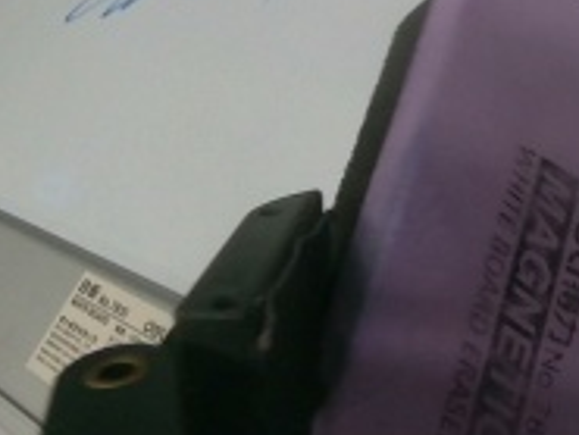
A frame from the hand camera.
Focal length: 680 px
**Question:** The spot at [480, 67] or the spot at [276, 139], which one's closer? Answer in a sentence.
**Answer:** Looking at the spot at [276, 139] and the spot at [480, 67], the camera sits closer to the spot at [480, 67].

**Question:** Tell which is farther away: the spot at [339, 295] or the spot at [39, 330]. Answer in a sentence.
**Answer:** Comparing the spot at [339, 295] with the spot at [39, 330], the object at greater depth is the spot at [39, 330].

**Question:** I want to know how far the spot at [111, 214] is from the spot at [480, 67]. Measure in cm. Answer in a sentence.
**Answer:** The 3D distance between the spot at [111, 214] and the spot at [480, 67] comes to 16.6 centimetres.

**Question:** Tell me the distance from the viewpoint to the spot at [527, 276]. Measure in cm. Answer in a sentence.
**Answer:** The spot at [527, 276] sits 8.7 centimetres from the camera.

